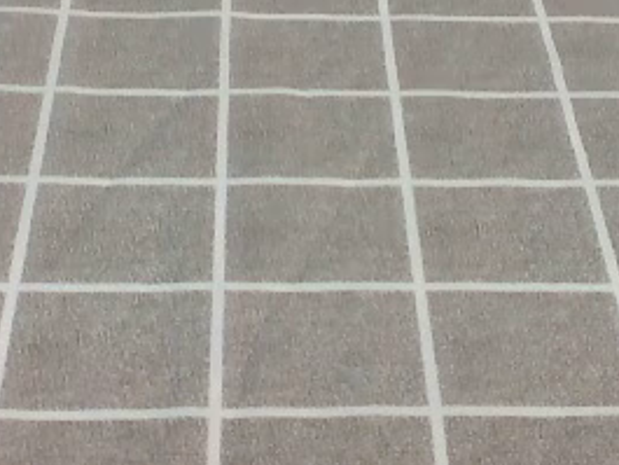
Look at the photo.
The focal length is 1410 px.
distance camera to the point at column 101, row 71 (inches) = 16.8
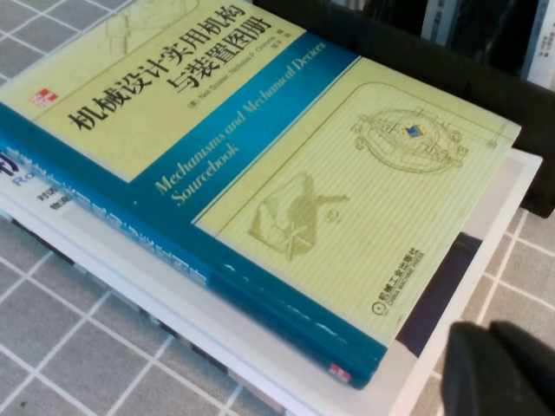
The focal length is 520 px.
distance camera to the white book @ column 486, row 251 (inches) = 11.4
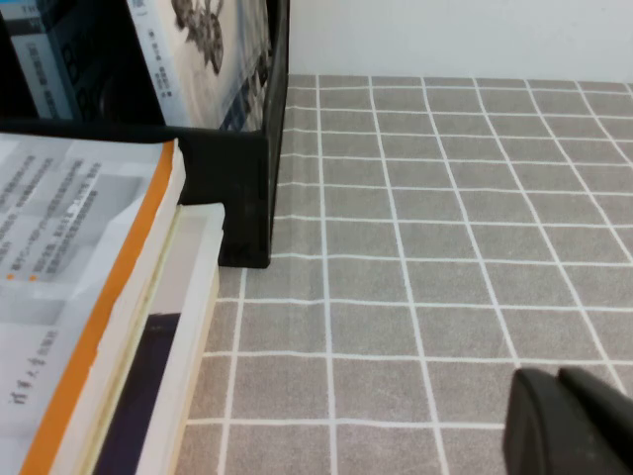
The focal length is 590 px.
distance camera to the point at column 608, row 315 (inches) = 13.6
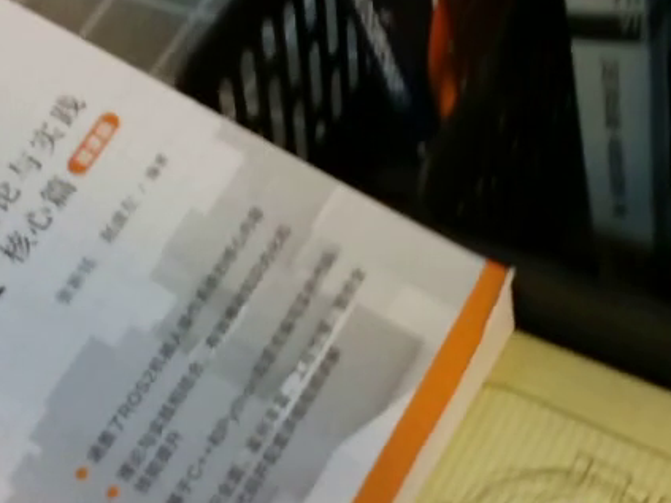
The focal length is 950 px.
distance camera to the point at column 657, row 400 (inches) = 9.6
